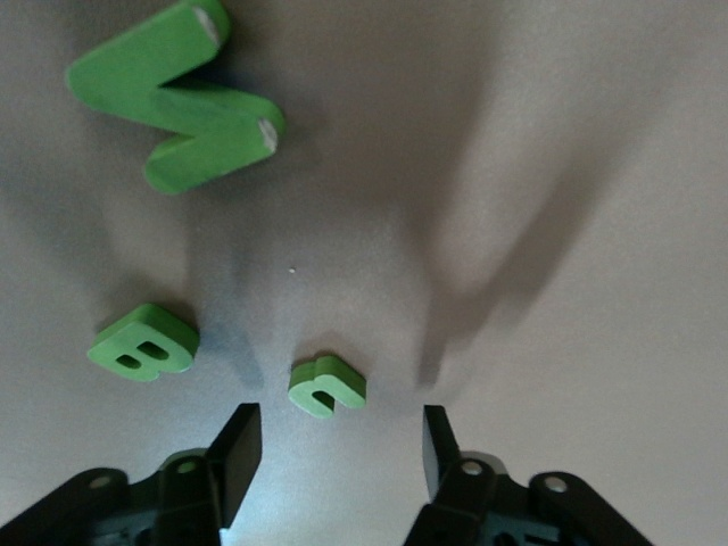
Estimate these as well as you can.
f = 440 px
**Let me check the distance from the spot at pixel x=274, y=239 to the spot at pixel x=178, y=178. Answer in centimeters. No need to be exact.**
approx. 3 cm

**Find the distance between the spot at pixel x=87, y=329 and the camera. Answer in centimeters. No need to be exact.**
approx. 14 cm

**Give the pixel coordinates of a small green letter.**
x=325, y=386

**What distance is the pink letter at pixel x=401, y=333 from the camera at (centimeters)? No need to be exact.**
I'd need a view that shows the pink letter, and this one doesn't.

